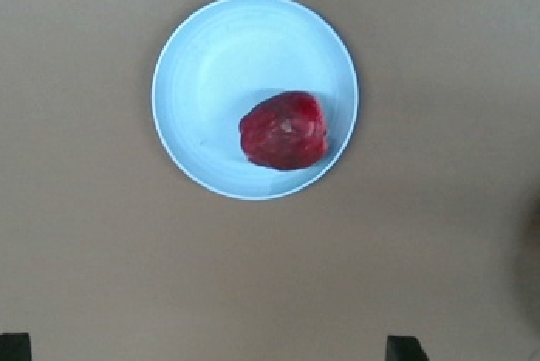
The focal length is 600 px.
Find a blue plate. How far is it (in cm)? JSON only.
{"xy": [246, 48], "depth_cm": 58.8}
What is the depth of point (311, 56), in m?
0.585
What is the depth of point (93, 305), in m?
0.656
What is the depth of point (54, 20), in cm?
59.4
